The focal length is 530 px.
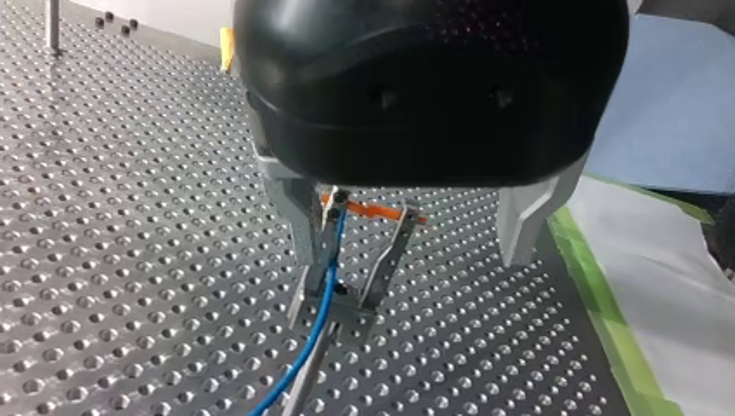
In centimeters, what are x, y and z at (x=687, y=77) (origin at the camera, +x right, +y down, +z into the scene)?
(59.8, -28.1, 100.6)

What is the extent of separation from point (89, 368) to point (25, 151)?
0.694ft

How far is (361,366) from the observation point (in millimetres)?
335

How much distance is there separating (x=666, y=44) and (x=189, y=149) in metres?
1.02

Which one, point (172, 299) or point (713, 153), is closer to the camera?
point (172, 299)

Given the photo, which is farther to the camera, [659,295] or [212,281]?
[659,295]

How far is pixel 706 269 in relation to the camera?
65.1 centimetres

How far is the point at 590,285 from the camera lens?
1.692 feet

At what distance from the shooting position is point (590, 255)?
1.862ft

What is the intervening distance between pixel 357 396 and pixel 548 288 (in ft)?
0.80

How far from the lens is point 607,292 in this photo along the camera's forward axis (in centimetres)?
51.7

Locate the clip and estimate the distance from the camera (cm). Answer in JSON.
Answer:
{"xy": [347, 304], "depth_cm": 19.3}

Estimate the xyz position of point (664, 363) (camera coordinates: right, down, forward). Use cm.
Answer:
(24.9, 11.9, 45.2)

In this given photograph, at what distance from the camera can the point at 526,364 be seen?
0.39 m

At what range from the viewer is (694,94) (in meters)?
0.97

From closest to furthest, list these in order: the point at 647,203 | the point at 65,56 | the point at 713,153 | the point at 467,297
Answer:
1. the point at 467,297
2. the point at 65,56
3. the point at 647,203
4. the point at 713,153

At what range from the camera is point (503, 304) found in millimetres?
442

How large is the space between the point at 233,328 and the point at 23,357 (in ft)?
0.36
